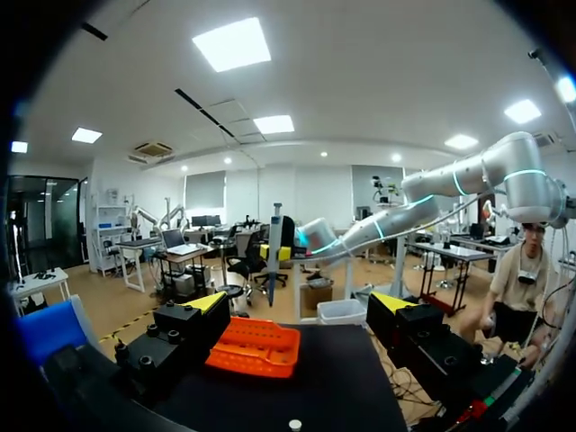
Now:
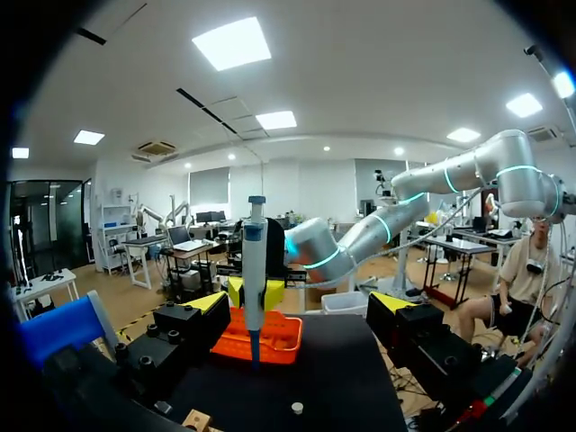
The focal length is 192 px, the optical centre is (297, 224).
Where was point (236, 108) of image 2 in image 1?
[234, 111]
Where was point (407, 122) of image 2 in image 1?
[405, 129]
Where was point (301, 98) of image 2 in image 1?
[300, 102]
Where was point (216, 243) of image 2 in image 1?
[210, 247]
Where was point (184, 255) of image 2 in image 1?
[178, 258]
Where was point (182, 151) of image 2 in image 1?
[178, 153]
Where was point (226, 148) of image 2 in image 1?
[223, 152]
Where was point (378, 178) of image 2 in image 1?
[376, 184]
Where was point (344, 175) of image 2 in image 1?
[340, 181]
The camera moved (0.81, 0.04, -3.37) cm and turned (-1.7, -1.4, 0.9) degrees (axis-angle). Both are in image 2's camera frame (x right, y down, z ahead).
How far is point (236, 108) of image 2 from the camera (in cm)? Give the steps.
In image 1: (234, 111)
Lens distortion: too large to triangulate
Depth by eye ≈ 227.4 cm
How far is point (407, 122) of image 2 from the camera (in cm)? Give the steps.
In image 1: (405, 129)
Lens distortion: too large to triangulate
Depth by eye ≈ 259.3 cm
